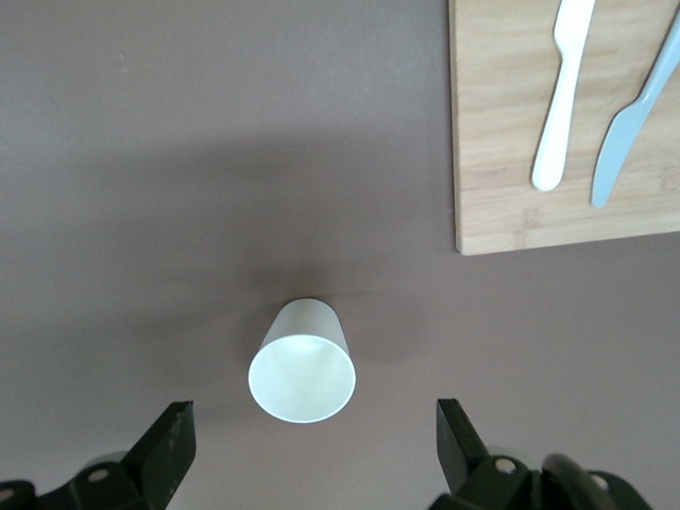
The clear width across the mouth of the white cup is 7 centimeters.
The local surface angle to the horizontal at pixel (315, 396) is 72 degrees.
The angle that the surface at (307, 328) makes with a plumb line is 7 degrees.
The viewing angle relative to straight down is 19 degrees.
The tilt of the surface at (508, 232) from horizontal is 1 degree.
